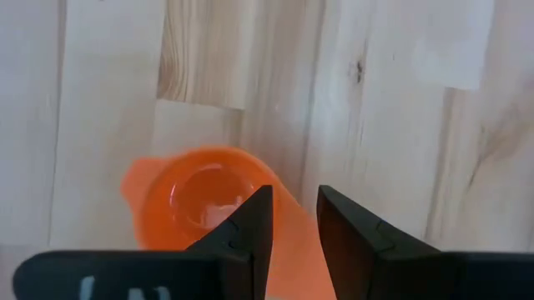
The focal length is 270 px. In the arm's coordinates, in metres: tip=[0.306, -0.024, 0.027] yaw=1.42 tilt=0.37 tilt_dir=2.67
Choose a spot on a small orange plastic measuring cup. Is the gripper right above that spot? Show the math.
Small orange plastic measuring cup: at (196, 196)
Where the gripper would land: (282, 185)
Gap right in the picture ≈ -0.044 m
Gap up in the picture ≈ -0.005 m
Picture right, in the arm's axes = (cos(yaw), sin(yaw)) = (cos(1.42), sin(1.42)) = (0.150, 0.989)
Picture up, in the arm's axes = (-sin(yaw), cos(yaw)) = (-0.989, 0.150)
Move = gap right * picture right + gap up * picture up = -0.044 * (0.150, 0.989) + (-0.005) * (-0.989, 0.150) = (-0.002, -0.044) m
New position = tip + move = (0.306, -0.024) + (-0.002, -0.044) = (0.304, -0.068) m
Distance to move = sqrt((-0.002)^2 + (-0.044)^2) = 0.044 m
Lined up (within 0.02 m)? 0.044 >= 0.02, so no
